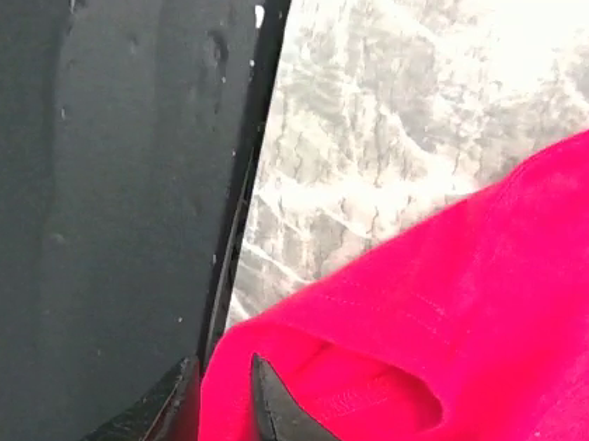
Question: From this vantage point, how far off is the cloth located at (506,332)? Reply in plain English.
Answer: The cloth located at (506,332) sits about 180 mm away.

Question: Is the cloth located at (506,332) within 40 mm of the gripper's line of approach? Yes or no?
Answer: no

